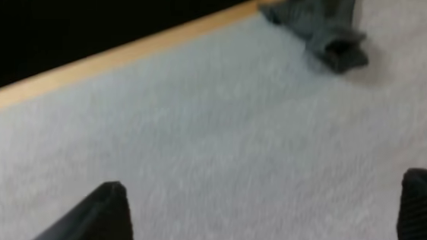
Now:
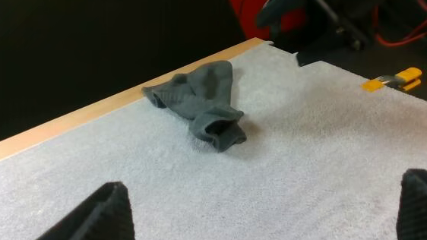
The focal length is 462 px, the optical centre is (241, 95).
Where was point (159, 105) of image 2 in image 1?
[275, 22]
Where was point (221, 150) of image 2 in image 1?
[339, 72]
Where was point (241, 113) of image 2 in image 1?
[365, 35]
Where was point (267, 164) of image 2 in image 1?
[390, 92]
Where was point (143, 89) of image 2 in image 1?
[258, 4]
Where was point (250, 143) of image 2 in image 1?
[373, 67]
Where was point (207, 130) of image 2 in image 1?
[324, 50]
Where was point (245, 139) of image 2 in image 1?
[367, 63]
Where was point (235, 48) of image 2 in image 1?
out of view
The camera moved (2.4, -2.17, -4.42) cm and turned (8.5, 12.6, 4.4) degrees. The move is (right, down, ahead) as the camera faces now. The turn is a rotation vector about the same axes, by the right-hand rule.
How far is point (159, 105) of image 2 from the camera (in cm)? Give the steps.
Same point in image 1: (275, 22)
Lens distortion: small
Corrected for the turn = (275, 22) rotated by (-8.5, -12.6, -4.4) degrees = (170, 93)
Parallax in y = 93 - 105 = -12 px
Pixels from centre = 93 - 95 = -2 px
Depth = (focal length * move down - pixels from centre * move ahead) / parallax = (462 * (-2.17) - (-2) * (-4.42)) / (-12) = (-1002.54 - 8.84) / (-12) = -1011.38 / (-12) = 84.3 cm
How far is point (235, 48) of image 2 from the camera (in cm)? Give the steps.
Same point in image 1: out of view, so can't triangulate
Depth: about 102.7 cm
